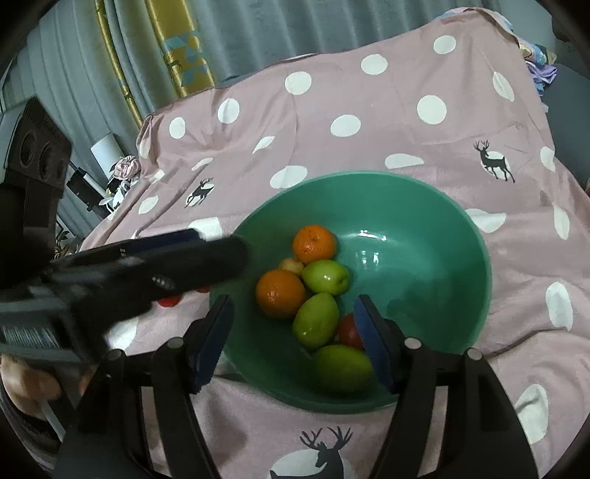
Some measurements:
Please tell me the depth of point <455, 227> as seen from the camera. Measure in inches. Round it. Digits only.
6
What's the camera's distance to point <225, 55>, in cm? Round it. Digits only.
69
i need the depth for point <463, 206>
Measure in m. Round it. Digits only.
0.24
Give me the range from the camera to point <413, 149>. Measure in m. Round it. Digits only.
0.35
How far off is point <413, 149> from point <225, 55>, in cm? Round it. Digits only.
88
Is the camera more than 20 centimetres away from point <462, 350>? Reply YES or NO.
NO
